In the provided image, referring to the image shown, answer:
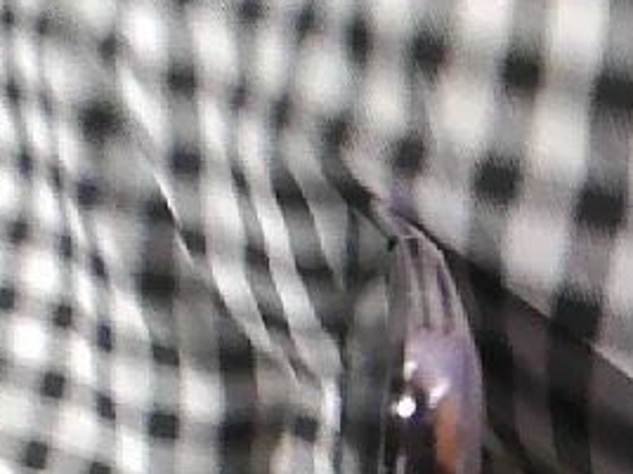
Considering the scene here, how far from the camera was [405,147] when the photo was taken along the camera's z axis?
9.65 inches

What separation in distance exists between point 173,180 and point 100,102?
0.032 metres

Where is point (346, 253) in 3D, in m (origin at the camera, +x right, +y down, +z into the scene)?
(0.007, 0.004, 0.276)

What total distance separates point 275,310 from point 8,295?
9.4 cm

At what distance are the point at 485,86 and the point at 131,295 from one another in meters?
0.140

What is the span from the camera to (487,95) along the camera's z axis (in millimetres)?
224

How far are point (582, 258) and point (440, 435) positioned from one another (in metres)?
0.115

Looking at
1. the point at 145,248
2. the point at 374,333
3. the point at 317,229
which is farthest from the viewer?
the point at 145,248

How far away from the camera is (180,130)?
0.305 meters

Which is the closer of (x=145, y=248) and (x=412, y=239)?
(x=412, y=239)

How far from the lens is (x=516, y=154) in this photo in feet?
0.730

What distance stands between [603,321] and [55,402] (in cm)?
18.5

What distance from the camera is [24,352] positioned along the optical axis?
35.2 centimetres

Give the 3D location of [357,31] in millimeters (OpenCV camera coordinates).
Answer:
(9, -43, 249)

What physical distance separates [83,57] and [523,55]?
14.7cm

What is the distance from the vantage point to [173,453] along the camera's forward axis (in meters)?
0.327

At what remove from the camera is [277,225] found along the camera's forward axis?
0.292 m

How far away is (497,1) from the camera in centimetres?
21.8

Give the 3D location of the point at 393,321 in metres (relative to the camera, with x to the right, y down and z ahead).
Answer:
(0.012, 0.013, 0.179)

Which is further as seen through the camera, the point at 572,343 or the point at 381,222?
the point at 381,222

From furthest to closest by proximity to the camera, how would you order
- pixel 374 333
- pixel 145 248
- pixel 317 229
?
pixel 145 248 > pixel 317 229 > pixel 374 333

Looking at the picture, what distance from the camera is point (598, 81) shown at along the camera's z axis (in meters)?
0.205

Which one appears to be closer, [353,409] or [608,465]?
[608,465]
